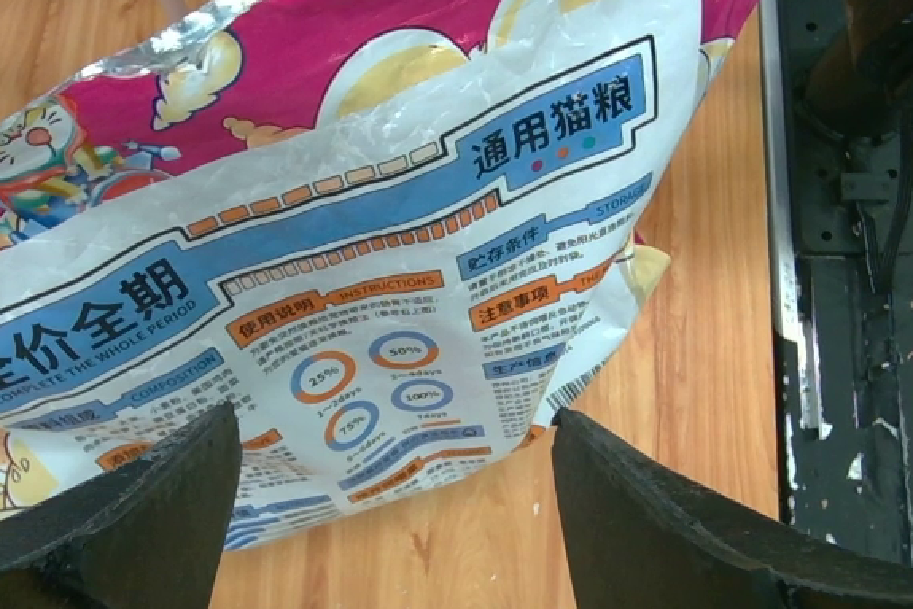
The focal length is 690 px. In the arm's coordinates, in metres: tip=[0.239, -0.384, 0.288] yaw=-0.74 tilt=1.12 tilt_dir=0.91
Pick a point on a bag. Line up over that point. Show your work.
Bag: at (298, 220)
Going straight down, the gripper lands at: (451, 465)
Offset right in the picture ≈ -0.030 m
Offset up in the picture ≈ 0.057 m
Picture right, in the arm's axes = (cos(yaw), sin(yaw)) = (cos(-0.74), sin(-0.74)) = (0.738, -0.674)
Picture up, in the arm's axes = (-sin(yaw), cos(yaw)) = (0.674, 0.738)
Move = offset right * picture right + offset up * picture up = -0.030 * (0.738, -0.674) + 0.057 * (0.674, 0.738) = (0.016, 0.062) m
New position = tip + move = (0.239, -0.384) + (0.016, 0.062) = (0.255, -0.322) m
Distance to move = sqrt(0.016^2 + 0.062^2) = 0.064 m
Lined up before moving (within 0.02 m)? 0.064 >= 0.02, so no
